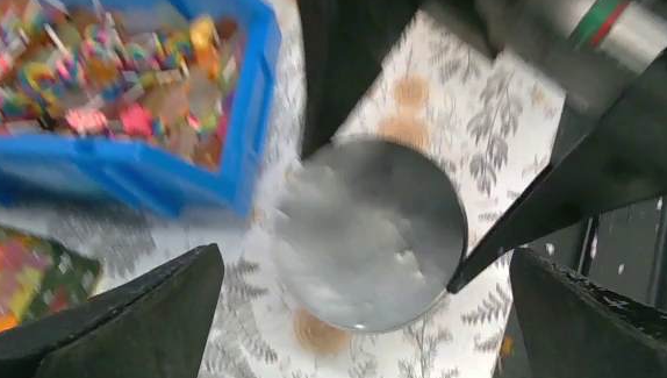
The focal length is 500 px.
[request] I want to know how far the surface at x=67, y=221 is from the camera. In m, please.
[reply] 0.389 m.
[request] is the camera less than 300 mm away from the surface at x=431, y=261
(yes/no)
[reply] yes
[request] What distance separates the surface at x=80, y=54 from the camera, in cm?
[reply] Maybe 36.9 cm.
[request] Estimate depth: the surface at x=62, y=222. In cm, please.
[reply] 38.9 cm, roughly.
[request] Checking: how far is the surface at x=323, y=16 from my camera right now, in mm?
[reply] About 161 mm.
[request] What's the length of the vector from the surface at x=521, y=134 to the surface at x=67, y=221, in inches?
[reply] Around 13.7 in.
